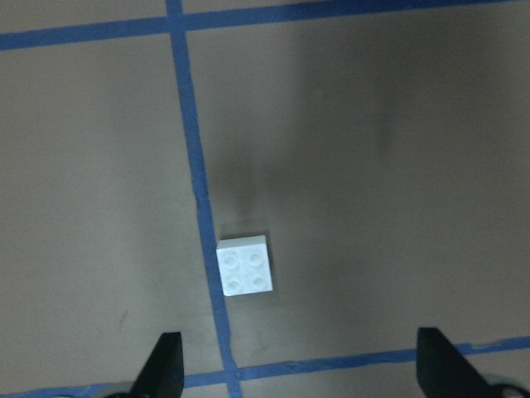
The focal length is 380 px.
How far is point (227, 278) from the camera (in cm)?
24.5
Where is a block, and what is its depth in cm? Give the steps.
Location: (246, 266)
Edge pixels: (240, 237), (248, 294)
Size in pixels = sqrt((248 - 240)**2 + (294 - 237)**2) = 58 px
True size ~ 3.7 cm
Depth = focal length * true size / size in pixels = 380 * 3.7 / 58 = 24.2 cm
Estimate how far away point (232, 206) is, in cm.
25.7
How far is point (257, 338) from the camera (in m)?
0.275
